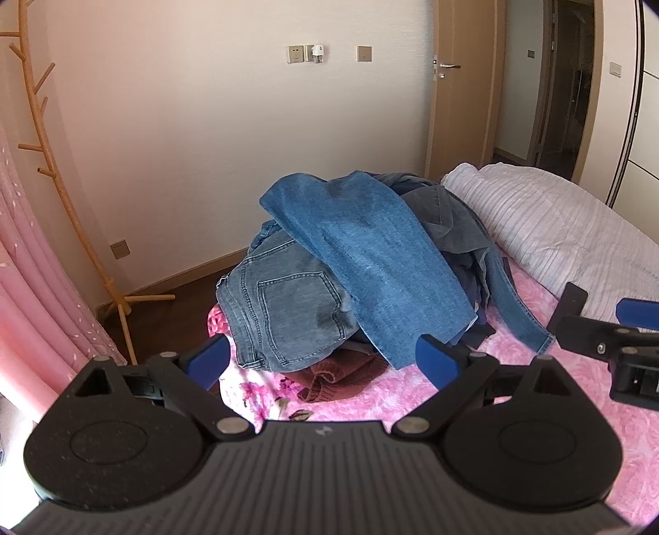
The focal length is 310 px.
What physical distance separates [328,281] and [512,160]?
123.61 inches

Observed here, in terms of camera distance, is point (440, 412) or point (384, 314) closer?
point (440, 412)

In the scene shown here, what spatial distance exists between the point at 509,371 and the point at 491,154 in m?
2.497

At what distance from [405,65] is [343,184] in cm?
138.4

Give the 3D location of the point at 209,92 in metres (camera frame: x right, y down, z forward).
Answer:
(-0.487, -0.750, 1.077)

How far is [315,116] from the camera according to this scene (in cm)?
137.8

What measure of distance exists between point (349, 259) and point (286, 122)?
3.727 feet

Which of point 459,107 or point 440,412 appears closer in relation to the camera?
point 440,412

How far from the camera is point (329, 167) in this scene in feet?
5.237

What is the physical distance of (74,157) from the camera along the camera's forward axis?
3.031ft

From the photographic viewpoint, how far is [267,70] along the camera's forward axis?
1.131 meters

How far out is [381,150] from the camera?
168.9 cm

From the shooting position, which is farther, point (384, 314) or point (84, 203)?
point (84, 203)

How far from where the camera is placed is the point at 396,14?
3.837ft

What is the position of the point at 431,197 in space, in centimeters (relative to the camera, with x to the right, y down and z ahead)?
(19.2, -13.3, 52.7)

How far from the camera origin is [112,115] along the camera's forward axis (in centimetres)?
92.2

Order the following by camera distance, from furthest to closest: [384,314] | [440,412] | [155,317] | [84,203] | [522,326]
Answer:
1. [155,317]
2. [84,203]
3. [522,326]
4. [384,314]
5. [440,412]

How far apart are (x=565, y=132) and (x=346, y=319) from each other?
373.9cm

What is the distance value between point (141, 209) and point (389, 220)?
1251 millimetres

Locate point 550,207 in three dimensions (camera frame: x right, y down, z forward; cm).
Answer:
(72.2, -20.3, 78.9)

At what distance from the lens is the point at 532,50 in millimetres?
1880

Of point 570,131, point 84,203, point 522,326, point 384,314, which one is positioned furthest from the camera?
point 570,131

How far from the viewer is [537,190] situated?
0.847m
